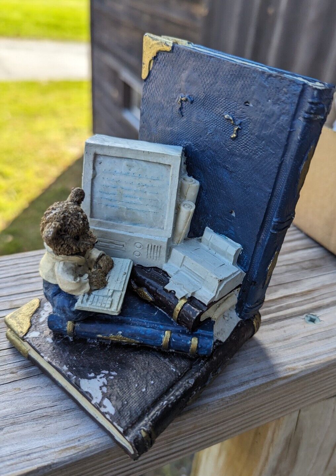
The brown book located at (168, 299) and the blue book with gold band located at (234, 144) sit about 8.6 centimetres from each other.
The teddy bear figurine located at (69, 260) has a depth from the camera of 32.0 centimetres.
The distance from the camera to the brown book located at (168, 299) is 33.0 centimetres.
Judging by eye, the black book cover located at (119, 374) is 31.7 centimetres from the camera.
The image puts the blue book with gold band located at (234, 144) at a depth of 32.7 centimetres.
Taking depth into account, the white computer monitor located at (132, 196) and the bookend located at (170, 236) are 2.9 centimetres apart.
